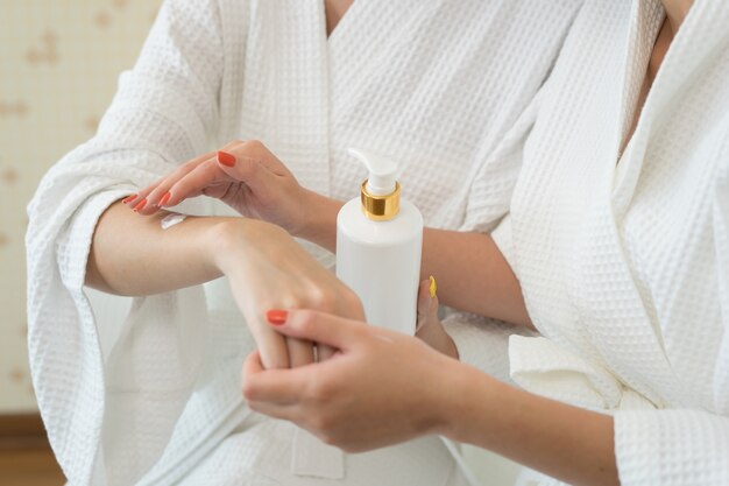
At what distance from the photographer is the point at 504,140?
3.57ft

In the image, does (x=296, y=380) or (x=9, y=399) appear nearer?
(x=296, y=380)

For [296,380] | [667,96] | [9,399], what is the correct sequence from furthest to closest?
1. [9,399]
2. [667,96]
3. [296,380]

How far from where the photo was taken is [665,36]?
102cm

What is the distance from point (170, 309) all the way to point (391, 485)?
34 centimetres

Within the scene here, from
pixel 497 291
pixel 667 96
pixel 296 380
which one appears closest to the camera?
pixel 296 380

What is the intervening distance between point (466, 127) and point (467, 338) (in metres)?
0.26

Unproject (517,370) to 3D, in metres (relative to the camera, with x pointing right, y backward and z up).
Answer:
(0.17, -0.97, -0.14)

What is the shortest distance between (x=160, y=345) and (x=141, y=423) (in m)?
0.10

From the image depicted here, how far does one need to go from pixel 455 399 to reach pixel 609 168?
34cm

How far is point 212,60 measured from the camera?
3.65 feet

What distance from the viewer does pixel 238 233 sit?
2.83 ft

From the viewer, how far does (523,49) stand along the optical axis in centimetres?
111

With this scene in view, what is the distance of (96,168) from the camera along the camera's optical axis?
1.01 metres

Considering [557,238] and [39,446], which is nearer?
[557,238]

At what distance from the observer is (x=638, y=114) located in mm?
1000

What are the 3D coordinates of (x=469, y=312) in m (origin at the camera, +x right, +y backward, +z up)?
(0.14, -1.15, -0.09)

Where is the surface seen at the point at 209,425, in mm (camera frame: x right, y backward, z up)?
(-191, -1100, -224)

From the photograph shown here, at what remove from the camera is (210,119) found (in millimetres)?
1149

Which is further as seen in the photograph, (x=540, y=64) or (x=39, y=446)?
(x=39, y=446)

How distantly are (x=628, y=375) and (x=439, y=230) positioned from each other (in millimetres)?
276

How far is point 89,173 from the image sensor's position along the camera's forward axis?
1.01m

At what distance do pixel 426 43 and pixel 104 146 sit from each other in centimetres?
41
